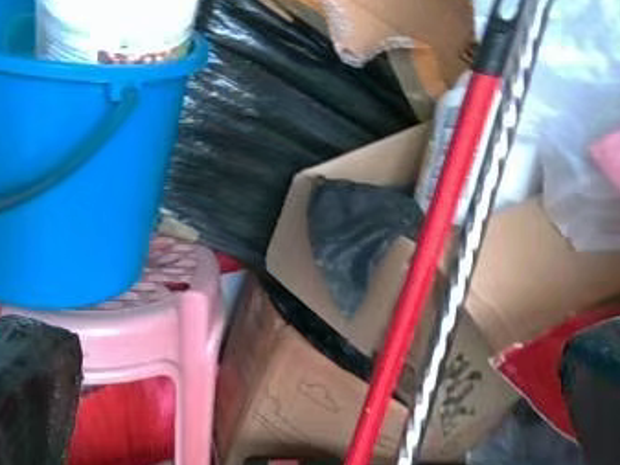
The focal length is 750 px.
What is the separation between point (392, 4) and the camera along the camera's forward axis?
0.819m

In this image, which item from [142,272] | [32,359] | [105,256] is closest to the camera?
[32,359]

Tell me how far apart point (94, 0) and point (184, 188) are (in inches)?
11.01

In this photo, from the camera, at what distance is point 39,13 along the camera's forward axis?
0.580 meters

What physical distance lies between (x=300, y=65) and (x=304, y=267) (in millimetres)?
213

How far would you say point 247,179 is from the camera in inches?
32.31

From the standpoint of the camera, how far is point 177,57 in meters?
0.599

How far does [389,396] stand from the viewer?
605 millimetres

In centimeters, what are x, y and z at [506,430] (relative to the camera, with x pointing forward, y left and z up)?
(84.1, -22.2, -22.5)

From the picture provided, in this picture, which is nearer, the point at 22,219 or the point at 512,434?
the point at 22,219

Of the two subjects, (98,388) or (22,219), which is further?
(98,388)

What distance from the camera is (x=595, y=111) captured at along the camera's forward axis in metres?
0.642

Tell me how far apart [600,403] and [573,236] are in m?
0.581

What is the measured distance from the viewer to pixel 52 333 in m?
0.091

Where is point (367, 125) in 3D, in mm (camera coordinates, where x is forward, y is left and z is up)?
(846, -62, 116)

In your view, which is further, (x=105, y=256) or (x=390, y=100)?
(x=390, y=100)

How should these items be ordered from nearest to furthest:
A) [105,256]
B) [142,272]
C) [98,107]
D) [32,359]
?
[32,359] → [98,107] → [105,256] → [142,272]

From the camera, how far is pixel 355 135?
0.843 meters

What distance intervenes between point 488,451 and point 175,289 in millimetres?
398

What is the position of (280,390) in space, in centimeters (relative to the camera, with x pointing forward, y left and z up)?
(85.3, 3.4, -18.3)

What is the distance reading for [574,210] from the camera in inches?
25.05

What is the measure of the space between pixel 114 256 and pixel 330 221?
8.00 inches

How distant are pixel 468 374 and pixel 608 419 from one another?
66.7 centimetres
